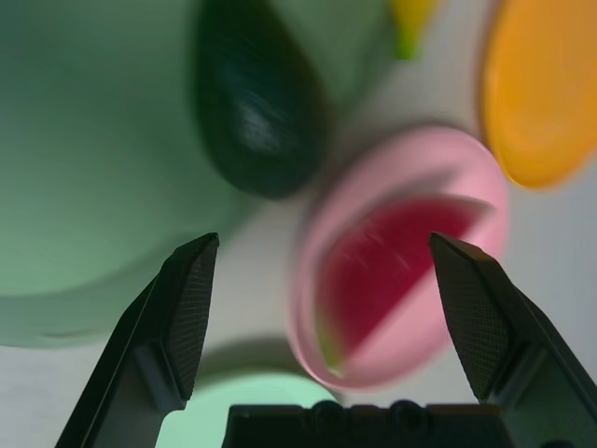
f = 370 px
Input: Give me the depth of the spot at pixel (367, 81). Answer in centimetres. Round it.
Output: 21 cm
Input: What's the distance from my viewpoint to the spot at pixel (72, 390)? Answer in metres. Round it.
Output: 0.19 m
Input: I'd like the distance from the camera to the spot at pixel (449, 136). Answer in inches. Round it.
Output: 9 in
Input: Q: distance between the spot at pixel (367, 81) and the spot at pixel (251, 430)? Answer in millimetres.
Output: 200 mm
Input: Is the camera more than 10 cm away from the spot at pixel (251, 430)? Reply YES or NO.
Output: NO
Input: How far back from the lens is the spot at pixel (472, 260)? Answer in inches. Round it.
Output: 4 in
